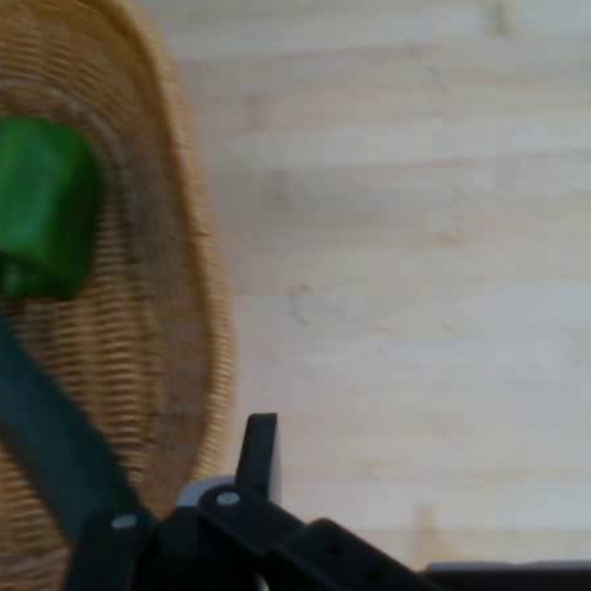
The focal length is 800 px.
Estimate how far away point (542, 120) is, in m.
0.431
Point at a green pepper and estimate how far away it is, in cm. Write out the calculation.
Position in the image: (21, 197)
Edges: (5, 294), (34, 120)
Size in the image = sqrt((34 - 5)^2 + (294 - 120)^2) = 176 px
Physical size: about 8.6 cm
Depth = focal length * physical size / size in the image = 800 * 8.6 / 176 = 39.1 cm
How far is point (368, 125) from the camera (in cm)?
44.2
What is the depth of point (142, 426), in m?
0.402
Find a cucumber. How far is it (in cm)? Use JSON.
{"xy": [63, 454], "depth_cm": 34.0}
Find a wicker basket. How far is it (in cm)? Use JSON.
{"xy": [137, 348], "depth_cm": 41.5}
